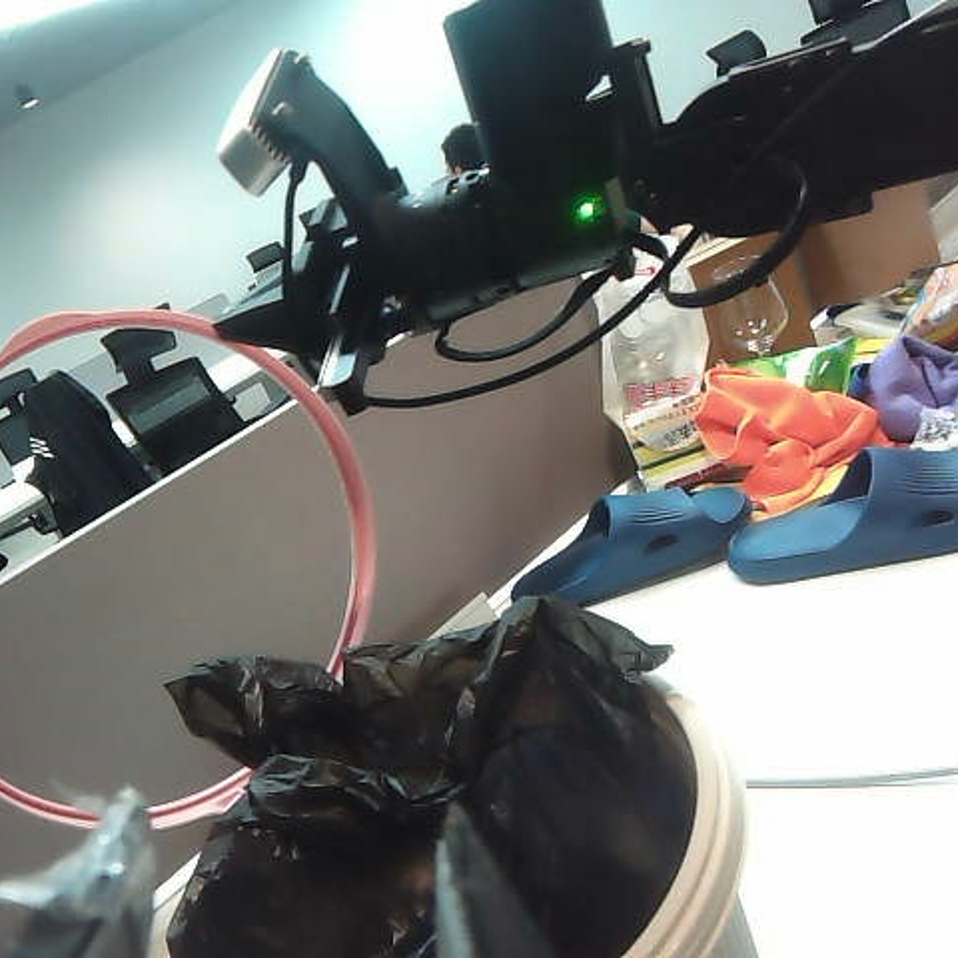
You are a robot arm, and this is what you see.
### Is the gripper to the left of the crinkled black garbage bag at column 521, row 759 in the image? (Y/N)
Y

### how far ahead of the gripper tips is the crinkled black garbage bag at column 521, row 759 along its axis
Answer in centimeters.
16.0 cm

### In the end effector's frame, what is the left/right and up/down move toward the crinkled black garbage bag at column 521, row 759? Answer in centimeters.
right by 5.6 cm and down by 15.2 cm

